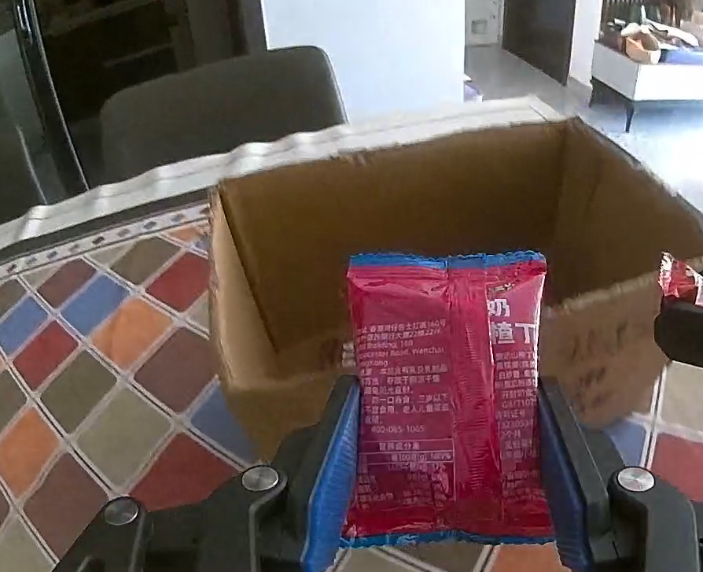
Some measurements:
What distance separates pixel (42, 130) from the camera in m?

The photo places pixel (42, 130) at a depth of 1.293 meters.

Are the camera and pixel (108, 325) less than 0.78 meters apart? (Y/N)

Y

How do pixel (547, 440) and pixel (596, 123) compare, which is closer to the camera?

The nearer to the camera, of pixel (547, 440) and pixel (596, 123), is pixel (547, 440).

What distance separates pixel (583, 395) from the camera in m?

The depth of pixel (583, 395) is 0.225 meters.

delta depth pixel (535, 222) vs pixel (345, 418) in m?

Seen from the camera, pixel (535, 222) lies further off than pixel (345, 418) by about 0.224 meters.

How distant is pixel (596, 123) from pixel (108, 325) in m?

The estimated distance from pixel (596, 123) to pixel (108, 325) is 2.400 meters.

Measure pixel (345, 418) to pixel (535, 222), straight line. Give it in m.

The distance of pixel (345, 418) from pixel (535, 222) is about 0.271 meters.

